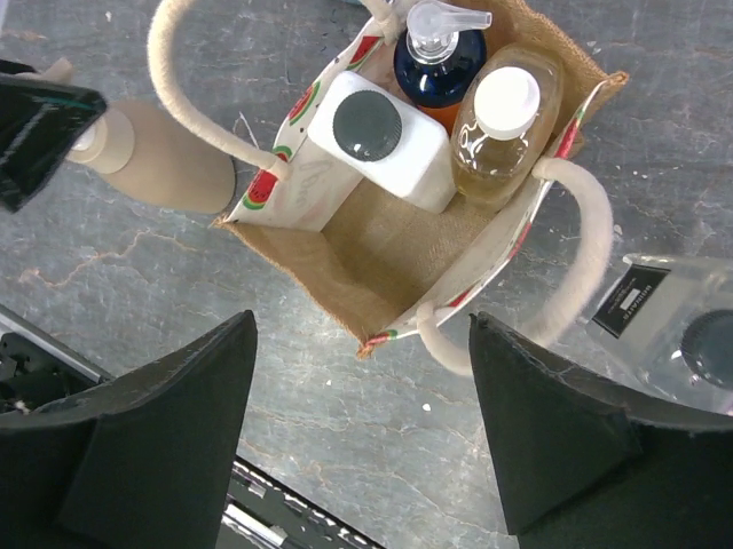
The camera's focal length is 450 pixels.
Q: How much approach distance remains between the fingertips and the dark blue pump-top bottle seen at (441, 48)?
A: Approximately 0.162 meters.
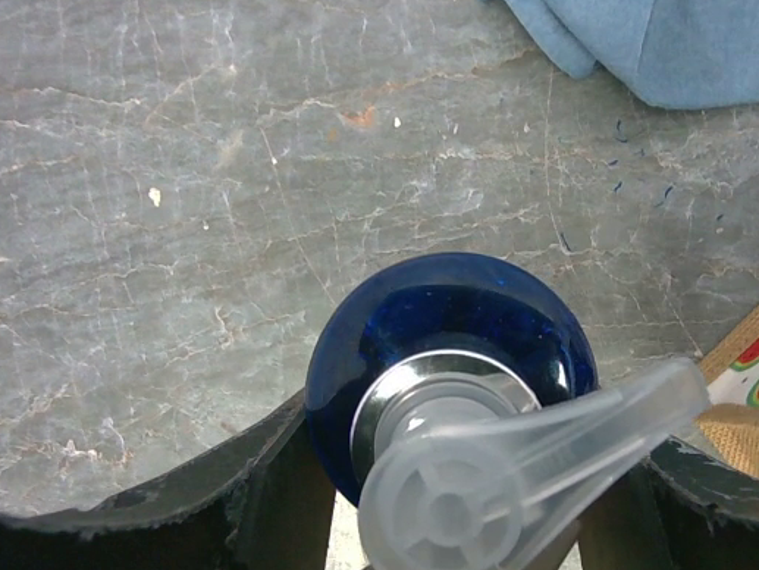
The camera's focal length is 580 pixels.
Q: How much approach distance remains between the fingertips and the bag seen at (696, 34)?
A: Approximately 0.214 meters.
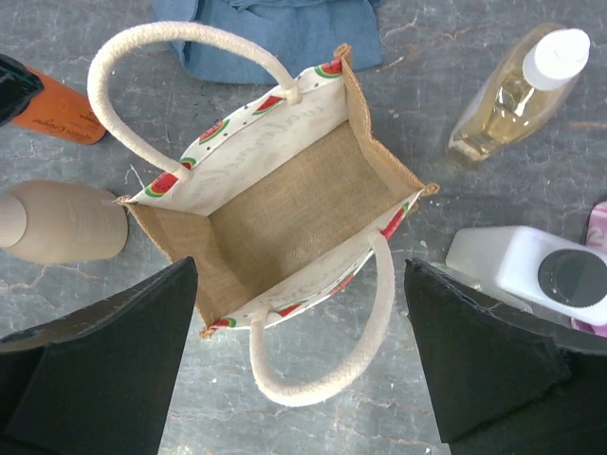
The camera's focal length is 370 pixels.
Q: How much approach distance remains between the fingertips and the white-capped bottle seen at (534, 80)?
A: Approximately 0.141 meters.
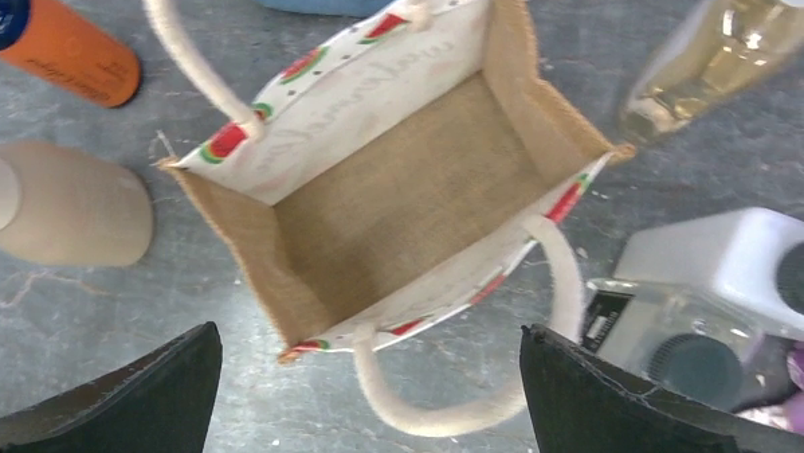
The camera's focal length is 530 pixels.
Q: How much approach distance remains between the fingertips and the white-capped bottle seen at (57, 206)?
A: Approximately 0.172 meters.
